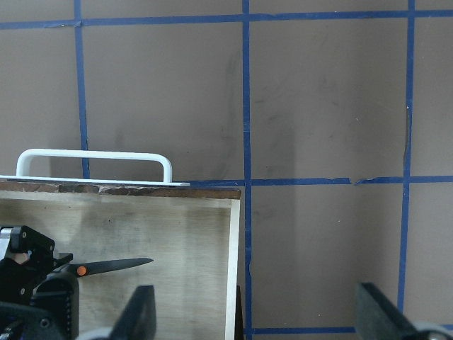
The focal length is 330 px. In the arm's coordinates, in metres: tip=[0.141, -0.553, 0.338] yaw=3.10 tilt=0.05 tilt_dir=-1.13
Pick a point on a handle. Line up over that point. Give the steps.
Handle: at (23, 170)
Spot straight below the gripper: (241, 197)
Offset right in the image: about -0.232 m
Offset up in the image: about 0.052 m
Image right, in the arm's axes = (cos(yaw), sin(yaw)) = (cos(3.10), sin(3.10)) = (-0.999, 0.042)
Image up, in the arm's axes = (-sin(yaw), cos(yaw)) = (-0.042, -0.999)
Move = offset right * image right + offset up * image up = -0.232 * (-0.999, 0.042) + 0.052 * (-0.042, -0.999) = (0.230, -0.062) m
Goal = tip + move = (0.141, -0.553) + (0.230, -0.062) = (0.371, -0.615) m
Distance to move = sqrt(0.230^2 + (-0.062)^2) = 0.238 m
Lined up before the move (within 0.02 m)? 0.238 >= 0.02, so no
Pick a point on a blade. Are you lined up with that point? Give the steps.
Blade: at (81, 269)
Spot straight below the gripper: (241, 197)
Offset right in the image: about -0.179 m
Offset up in the image: about -0.058 m
Image right, in the arm's axes = (cos(yaw), sin(yaw)) = (cos(3.10), sin(3.10)) = (-0.999, 0.042)
Image up, in the arm's axes = (-sin(yaw), cos(yaw)) = (-0.042, -0.999)
Move = offset right * image right + offset up * image up = -0.179 * (-0.999, 0.042) + (-0.058) * (-0.042, -0.999) = (0.181, 0.050) m
Goal = tip + move = (0.141, -0.553) + (0.181, 0.050) = (0.322, -0.503) m
Distance to move = sqrt(0.181^2 + 0.050^2) = 0.188 m
Lined up (within 0.02 m)? 0.188 >= 0.02, so no
